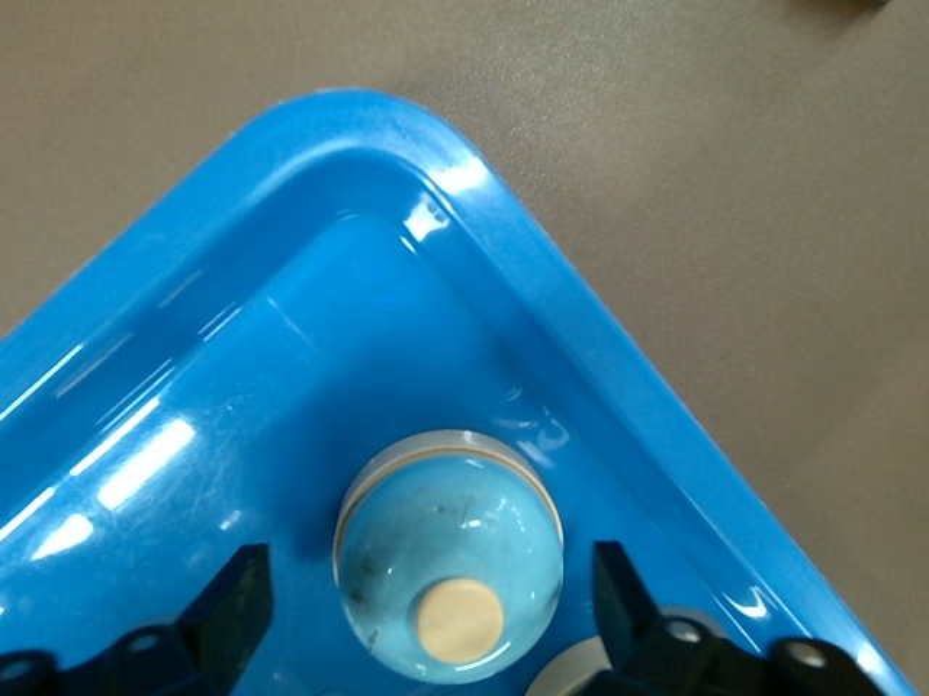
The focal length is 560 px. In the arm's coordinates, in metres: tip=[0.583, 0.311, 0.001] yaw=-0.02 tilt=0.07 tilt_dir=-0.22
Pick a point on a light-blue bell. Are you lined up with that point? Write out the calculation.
Light-blue bell: at (452, 560)
Where the gripper would land: (430, 554)
Offset right in the picture ≈ 0.005 m
Offset up in the picture ≈ 0.016 m
Picture right, in the arm's axes = (cos(yaw), sin(yaw)) = (cos(-0.02), sin(-0.02)) = (1.000, -0.020)
Picture up, in the arm's axes = (-sin(yaw), cos(yaw)) = (0.020, 1.000)
Move = offset right · picture right + offset up · picture up = 0.005 · (1.000, -0.020) + 0.016 · (0.020, 1.000) = (0.005, 0.016) m
Goal = tip + move = (0.583, 0.311) + (0.005, 0.016) = (0.588, 0.327) m
Length of the move = √(0.005² + 0.016²) = 0.017 m
Lined up (within 0.02 m)? 0.017 < 0.02, so yes
